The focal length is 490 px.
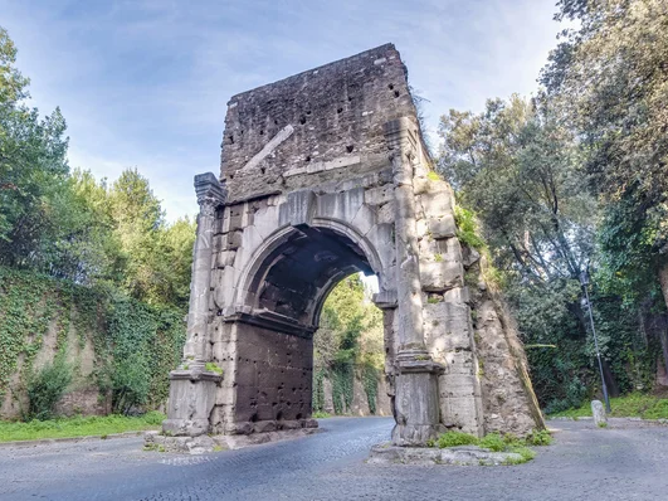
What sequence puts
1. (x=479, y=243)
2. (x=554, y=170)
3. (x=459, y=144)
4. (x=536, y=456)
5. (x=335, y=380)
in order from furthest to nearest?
(x=335, y=380)
(x=459, y=144)
(x=554, y=170)
(x=479, y=243)
(x=536, y=456)

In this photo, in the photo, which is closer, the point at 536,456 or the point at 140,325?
the point at 536,456

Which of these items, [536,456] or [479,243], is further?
[479,243]

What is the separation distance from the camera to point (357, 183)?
9.55 meters

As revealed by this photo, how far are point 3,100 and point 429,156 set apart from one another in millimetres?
11115

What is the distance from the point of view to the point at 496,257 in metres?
19.7

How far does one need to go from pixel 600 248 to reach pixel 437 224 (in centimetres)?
639

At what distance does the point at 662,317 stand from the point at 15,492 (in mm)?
16445

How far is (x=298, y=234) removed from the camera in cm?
999

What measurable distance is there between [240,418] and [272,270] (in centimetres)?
307

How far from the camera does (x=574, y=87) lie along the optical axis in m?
10.8

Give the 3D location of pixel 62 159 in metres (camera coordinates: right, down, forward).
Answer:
(-9.40, -3.16, 16.70)

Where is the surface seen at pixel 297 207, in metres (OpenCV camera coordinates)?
(-0.73, -0.87, 9.78)

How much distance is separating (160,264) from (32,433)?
11111mm

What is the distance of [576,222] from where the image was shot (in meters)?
18.5

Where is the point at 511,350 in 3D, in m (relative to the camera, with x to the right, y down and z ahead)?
(2.95, 1.66, 8.21)

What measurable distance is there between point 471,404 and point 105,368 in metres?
11.8

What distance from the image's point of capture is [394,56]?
10.3 meters

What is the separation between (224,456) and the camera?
7.63 m

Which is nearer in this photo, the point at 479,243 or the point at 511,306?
the point at 479,243

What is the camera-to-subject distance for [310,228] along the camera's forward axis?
9.75 metres

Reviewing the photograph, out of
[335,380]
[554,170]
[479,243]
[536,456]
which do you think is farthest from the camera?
[335,380]

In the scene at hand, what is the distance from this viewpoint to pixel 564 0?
12.1 metres
